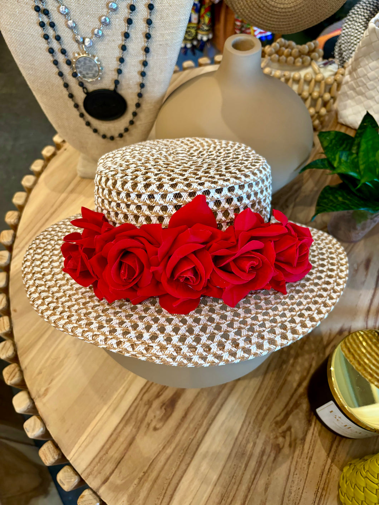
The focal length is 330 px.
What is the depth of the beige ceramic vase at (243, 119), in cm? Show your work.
Endpoints: (169, 95), (308, 158)
True size ≈ 22.7 cm
Size in pixels = sqrt((308 - 169)^2 + (158 - 95)^2) = 153 px
Depth = focal length * true size / size in pixels = 330 * 22.7 / 153 = 49.0 cm
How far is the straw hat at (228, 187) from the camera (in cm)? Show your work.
Endpoints: (24, 256), (346, 256)
True size ≈ 32.3 cm
Size in pixels = 346 - 24 = 322 px
Depth = focal length * true size / size in pixels = 330 * 32.3 / 322 = 33.1 cm
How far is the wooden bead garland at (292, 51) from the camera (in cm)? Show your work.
Endpoints: (262, 51), (322, 56)
True size ≈ 12.2 cm
Size in pixels = sqrt((322 - 262)^2 + (56 - 51)^2) = 60 px
Depth = focal length * true size / size in pixels = 330 * 12.2 / 60 = 67.1 cm
